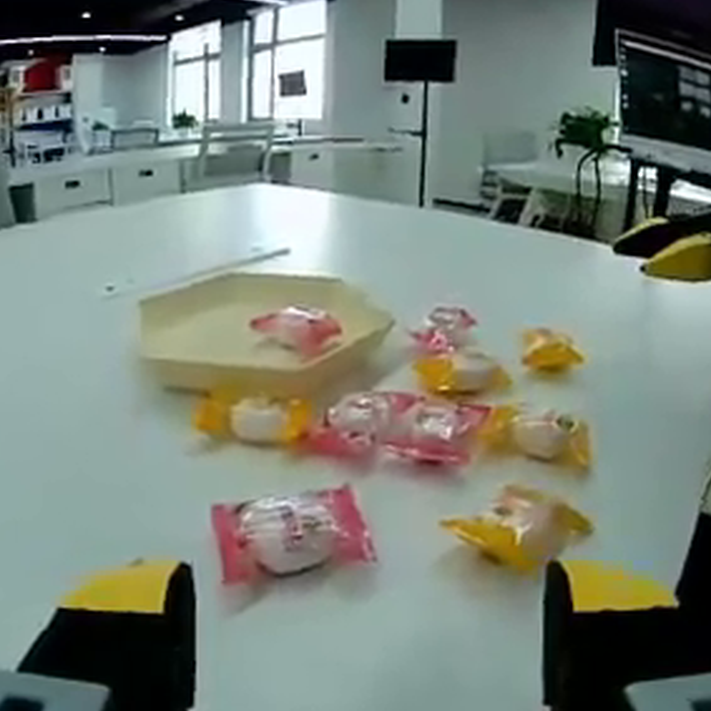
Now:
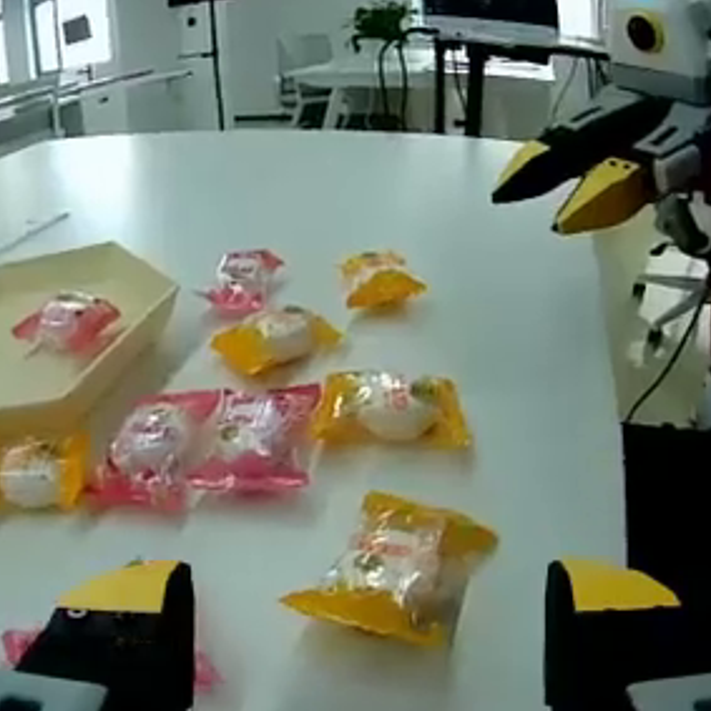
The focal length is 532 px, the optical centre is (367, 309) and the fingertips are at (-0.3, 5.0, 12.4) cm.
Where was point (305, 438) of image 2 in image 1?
[474, 436]
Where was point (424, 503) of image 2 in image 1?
[546, 495]
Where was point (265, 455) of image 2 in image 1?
[445, 439]
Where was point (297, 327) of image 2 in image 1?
[481, 368]
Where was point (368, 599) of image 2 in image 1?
[499, 531]
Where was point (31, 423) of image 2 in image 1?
[264, 384]
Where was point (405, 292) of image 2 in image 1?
[568, 361]
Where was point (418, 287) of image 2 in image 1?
[578, 359]
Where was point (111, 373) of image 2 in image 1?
[332, 370]
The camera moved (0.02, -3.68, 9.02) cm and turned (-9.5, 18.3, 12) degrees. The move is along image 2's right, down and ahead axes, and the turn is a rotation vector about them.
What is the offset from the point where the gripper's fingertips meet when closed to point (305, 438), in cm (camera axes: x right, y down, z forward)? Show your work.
Same point in image 1: (474, 436)
Lens distortion: small
With the camera's turn undone = (474, 436) rotated by (9.5, -18.3, -12) degrees = (317, 338)
Disparity in y = 338 - 438 = -100 px
Pixels from centre = 338 - 309 = 29 px
Depth = (focal length * move down - pixels from centre * move ahead) / disparity = (532 * (-3.68) - 29 * 9.02) / (-100) = (-1957.76 - 261.58) / (-100) = -2219.34 / (-100) = 22.2 cm
Right of the camera = (x - centre x) * depth / focal length = (305 - 367) * 22.2 / 532 = -2.6 cm
Down from the camera = (y - centre y) * depth / focal length = (438 - 309) * 22.2 / 532 = 5.4 cm
From the fingertips = (right, down, depth) - fingertips = (-2.6, 5.4, 22.2) - (-0.3, 5.0, 12.4) = (-2.3, 0.4, 9.8) cm
Between the fingers? no
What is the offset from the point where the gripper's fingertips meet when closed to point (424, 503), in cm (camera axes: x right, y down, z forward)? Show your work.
Same point in image 1: (546, 495)
Lens distortion: large, but it mostly cancels out here
With the camera's turn undone = (546, 495) rotated by (9.5, -18.3, -12) degrees = (390, 373)
Disparity in y = 373 - 503 = -130 px
Pixels from centre = 373 - 309 = 64 px
Depth = (focal length * move down - pixels from centre * move ahead) / disparity = (532 * (-3.68) - 64 * 9.02) / (-130) = (-1957.76 - 577.28) / (-130) = -2535.04 / (-130) = 19.5 cm
Right of the camera ~ 2.2 cm
Down from the camera ~ 7.5 cm
From the fingertips = (right, down, depth) - fingertips = (2.2, 7.5, 19.5) - (-0.3, 5.0, 12.4) = (2.5, 2.5, 7.1) cm
Between the fingers? no
